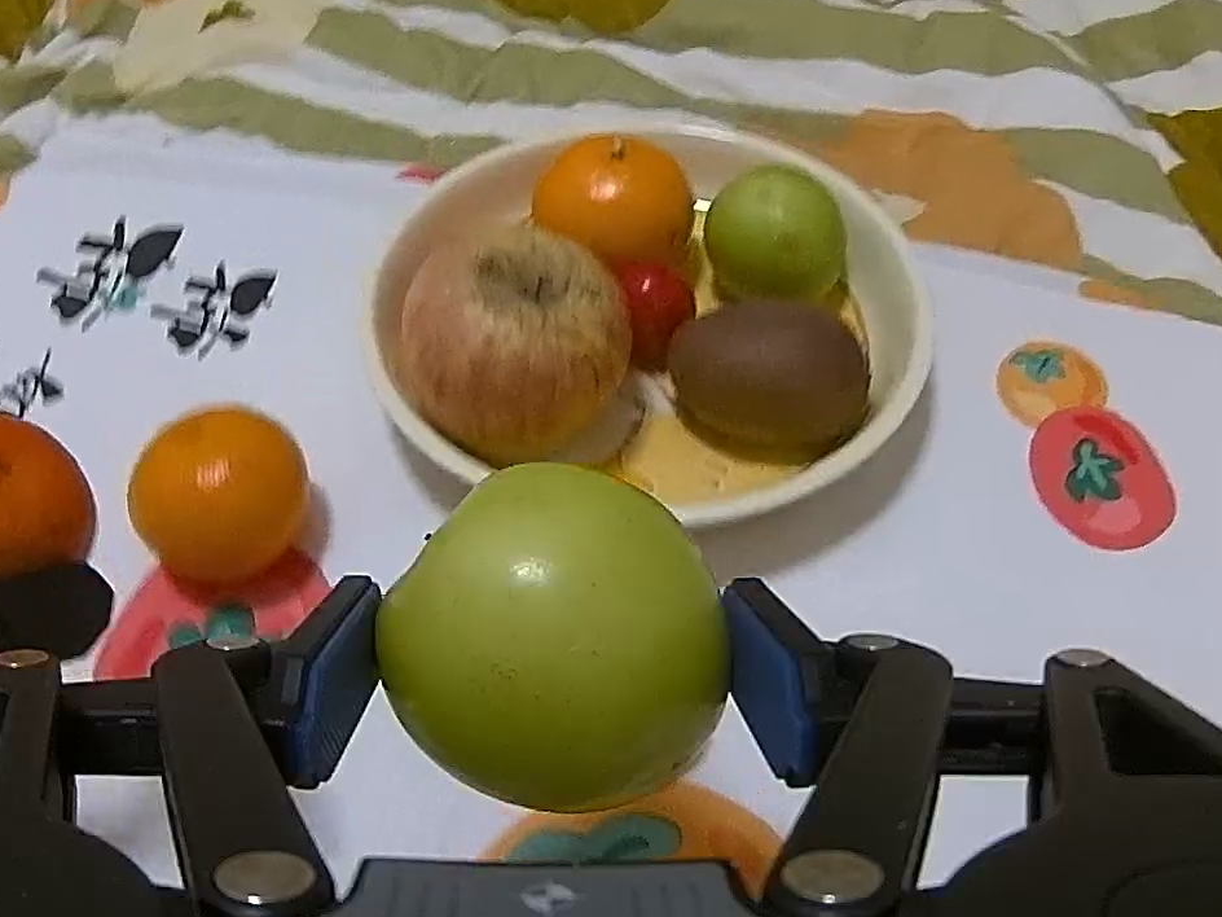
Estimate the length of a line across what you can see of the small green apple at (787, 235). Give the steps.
True span ≈ 5.1 cm
Edges: (705, 227), (845, 242)
Span in the image = √((845 − 705)² + (242 − 227)²) = 141 px
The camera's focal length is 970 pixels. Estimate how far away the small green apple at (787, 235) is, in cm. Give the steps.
Distance from the camera = focal length × true span ÷ span in the image = 970 × 5.1 ÷ 141 = 35.1 cm
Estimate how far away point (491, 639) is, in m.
0.12
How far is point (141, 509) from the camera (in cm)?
27.9
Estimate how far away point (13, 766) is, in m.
0.07
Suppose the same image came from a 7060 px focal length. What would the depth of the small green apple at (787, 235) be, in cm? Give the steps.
Distance from the camera = focal length × true span ÷ span in the image = 7060 × 5.1 ÷ 141 = 255.4 cm
